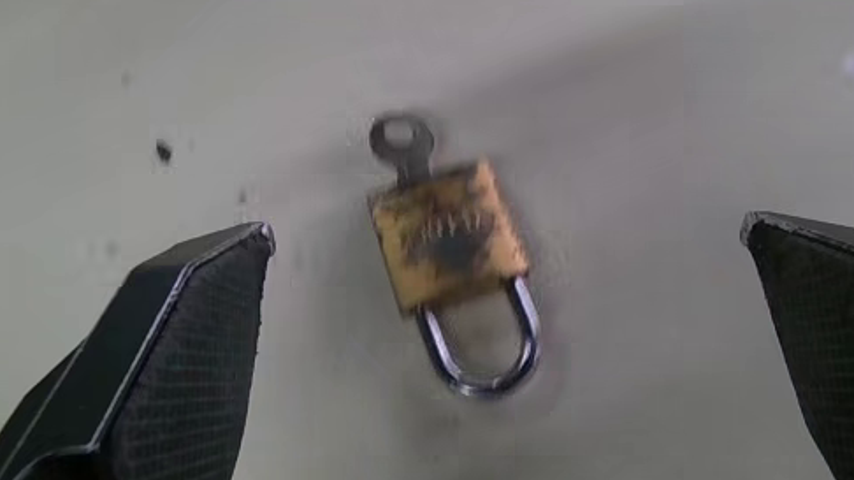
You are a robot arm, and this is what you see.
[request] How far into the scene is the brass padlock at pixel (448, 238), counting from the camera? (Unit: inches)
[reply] 4.6 in
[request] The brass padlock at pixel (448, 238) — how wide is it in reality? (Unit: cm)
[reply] 2.2 cm
